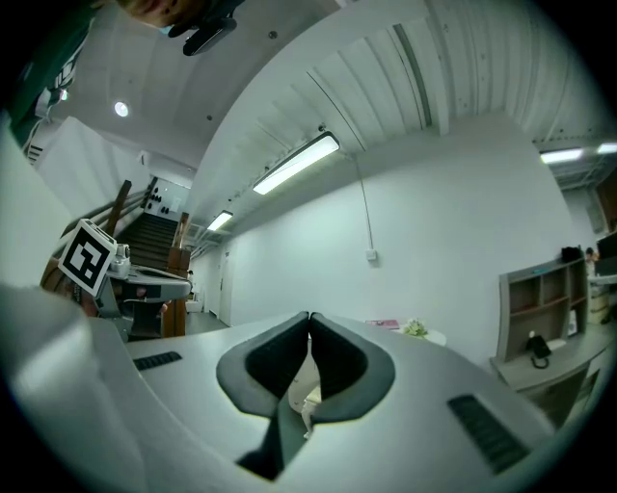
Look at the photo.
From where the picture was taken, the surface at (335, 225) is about 1.51 m away.
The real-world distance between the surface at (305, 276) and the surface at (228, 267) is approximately 2.18 m.
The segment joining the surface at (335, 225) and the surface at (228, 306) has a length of 2.71 m.
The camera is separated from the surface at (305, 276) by 1.62 m.
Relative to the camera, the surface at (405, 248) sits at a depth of 1.04 m.
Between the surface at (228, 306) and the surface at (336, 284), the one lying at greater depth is the surface at (228, 306).
